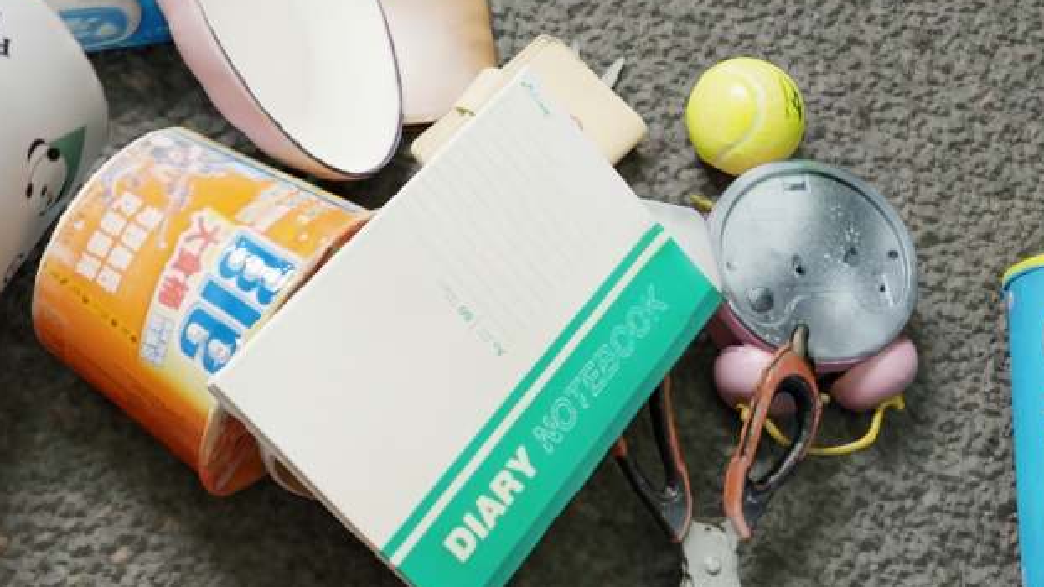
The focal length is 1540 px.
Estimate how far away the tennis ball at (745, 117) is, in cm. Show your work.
Edges: (685, 116), (805, 116)
Physical size ≈ 6.7 cm
Size in pixels = 805 - 685 = 120 px
Depth = focal length * physical size / size in pixels = 1540 * 6.7 / 120 = 86.0 cm
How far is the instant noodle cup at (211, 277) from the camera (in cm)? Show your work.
Edges: (338, 195), (206, 491)
Physical size ≈ 14.9 cm
Size in pixels = sqrt((338 - 206)^2 + (491 - 195)^2) = 324 px
Depth = focal length * physical size / size in pixels = 1540 * 14.9 / 324 = 70.8 cm
